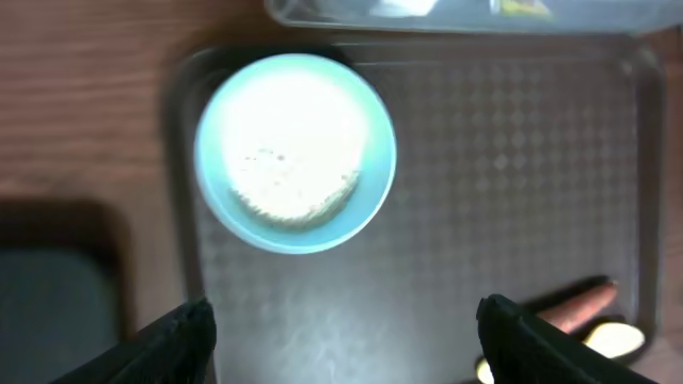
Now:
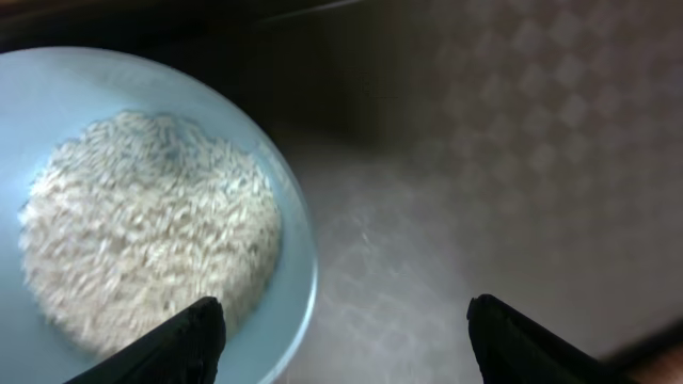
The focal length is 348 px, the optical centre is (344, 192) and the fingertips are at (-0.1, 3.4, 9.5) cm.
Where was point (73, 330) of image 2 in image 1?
[246, 199]
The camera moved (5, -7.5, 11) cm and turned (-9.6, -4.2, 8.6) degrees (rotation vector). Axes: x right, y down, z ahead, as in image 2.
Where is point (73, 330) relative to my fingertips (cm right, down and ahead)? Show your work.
In image 1: (246, 199)
Lens distortion: small
Corrected for the turn = (246, 199) rotated by (9.6, 4.2, -8.6) degrees = (270, 154)
Shift in x = 270 - 73 = 197 px
Pixels from centre = 270 - 344 = -74 px
Depth = (focal length × move right - pixels from centre × move ahead) / shift = (348 × 5 - (-74) × 11) / 197 = (1740 - (-814)) / 197 = 2554 / 197 = 13.0 cm
Right of the camera ≈ -10.3 cm
Down from the camera ≈ 5.2 cm
Offset = (right, down, depth) - fingertips = (-10.3, 5.2, 13.0) - (-0.1, 3.4, 9.5) = (-10.2, 1.8, 3.5) cm
Between the fingers? no
